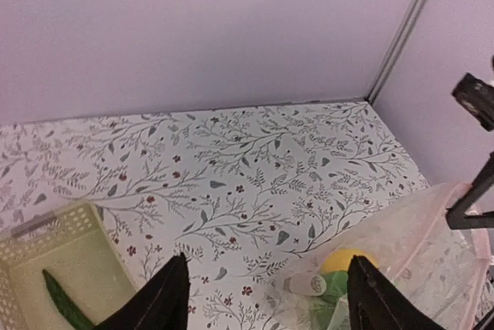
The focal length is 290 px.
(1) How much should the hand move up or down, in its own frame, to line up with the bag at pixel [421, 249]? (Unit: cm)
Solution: In the gripper's own frame, the vertical correction needed to align with the bag at pixel [421, 249] is 10.3 centimetres down.
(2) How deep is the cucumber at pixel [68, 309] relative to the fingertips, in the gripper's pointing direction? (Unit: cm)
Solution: I'd say 8.3 centimetres.
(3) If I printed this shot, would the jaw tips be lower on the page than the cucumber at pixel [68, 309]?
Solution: No.
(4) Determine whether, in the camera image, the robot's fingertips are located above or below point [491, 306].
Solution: In the camera image, the robot's fingertips are above point [491, 306].
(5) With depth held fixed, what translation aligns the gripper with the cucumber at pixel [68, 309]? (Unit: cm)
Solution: The offset is 28.5 centimetres to the left and 27.5 centimetres down.
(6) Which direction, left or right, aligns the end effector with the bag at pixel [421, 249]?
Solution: Should be right.
